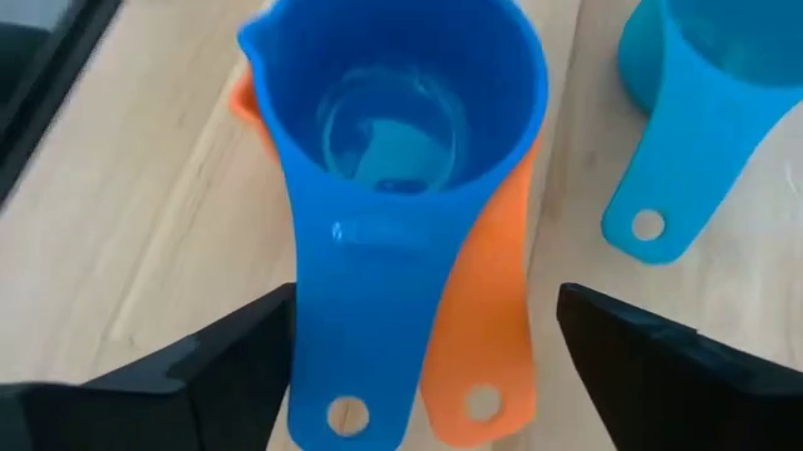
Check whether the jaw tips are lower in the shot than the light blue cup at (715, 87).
yes

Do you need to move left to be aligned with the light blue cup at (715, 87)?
no

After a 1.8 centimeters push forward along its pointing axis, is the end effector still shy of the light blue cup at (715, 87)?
yes

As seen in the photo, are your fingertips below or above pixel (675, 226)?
below

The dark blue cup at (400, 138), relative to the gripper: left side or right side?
left

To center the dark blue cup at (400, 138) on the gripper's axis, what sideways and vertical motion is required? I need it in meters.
0.010 meters left, 0.037 meters up

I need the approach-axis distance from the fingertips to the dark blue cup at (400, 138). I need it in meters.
0.034 meters

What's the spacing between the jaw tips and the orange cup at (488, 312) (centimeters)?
1.5 centimeters

